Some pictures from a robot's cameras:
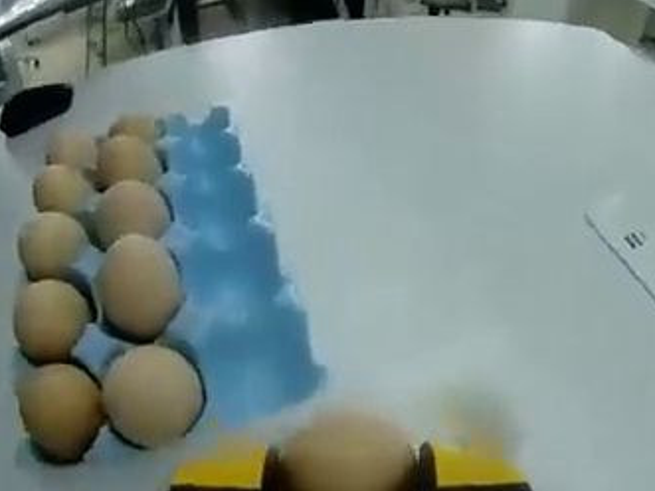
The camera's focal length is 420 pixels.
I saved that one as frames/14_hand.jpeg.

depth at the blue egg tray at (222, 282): 0.20 m
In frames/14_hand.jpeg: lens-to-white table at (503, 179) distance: 0.30 m
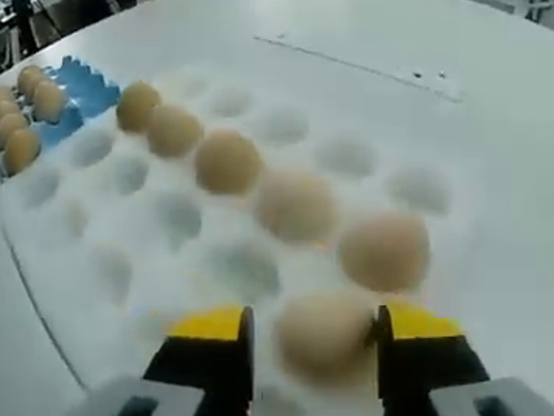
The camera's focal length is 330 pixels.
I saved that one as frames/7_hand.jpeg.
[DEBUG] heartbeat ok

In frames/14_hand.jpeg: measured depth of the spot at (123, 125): 0.25 m
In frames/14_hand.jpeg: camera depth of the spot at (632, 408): 0.17 m
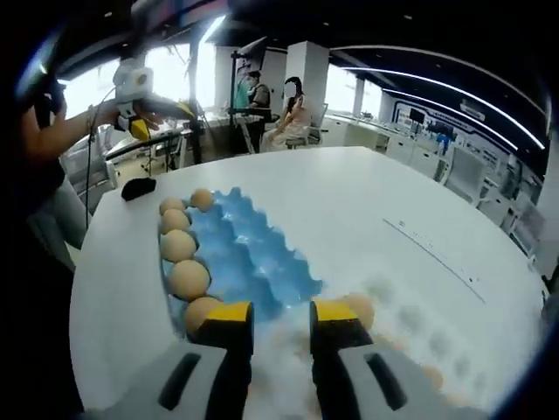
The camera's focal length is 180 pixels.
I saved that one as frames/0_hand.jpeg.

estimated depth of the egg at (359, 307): 0.12 m
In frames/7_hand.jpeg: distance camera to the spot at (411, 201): 0.19 m
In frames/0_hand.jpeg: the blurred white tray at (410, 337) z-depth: 0.11 m
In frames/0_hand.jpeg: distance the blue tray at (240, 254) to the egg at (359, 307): 0.13 m
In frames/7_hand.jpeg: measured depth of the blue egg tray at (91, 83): 0.31 m
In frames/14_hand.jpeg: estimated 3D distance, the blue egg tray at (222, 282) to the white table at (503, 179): 0.22 m
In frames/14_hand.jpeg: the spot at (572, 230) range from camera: 0.26 m
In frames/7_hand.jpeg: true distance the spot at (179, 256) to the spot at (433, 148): 0.21 m
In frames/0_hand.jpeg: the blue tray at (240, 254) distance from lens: 0.20 m
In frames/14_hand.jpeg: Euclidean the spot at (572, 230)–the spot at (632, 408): 0.14 m
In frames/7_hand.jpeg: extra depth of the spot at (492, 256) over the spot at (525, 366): 0.05 m
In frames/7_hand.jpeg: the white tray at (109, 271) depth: 0.16 m
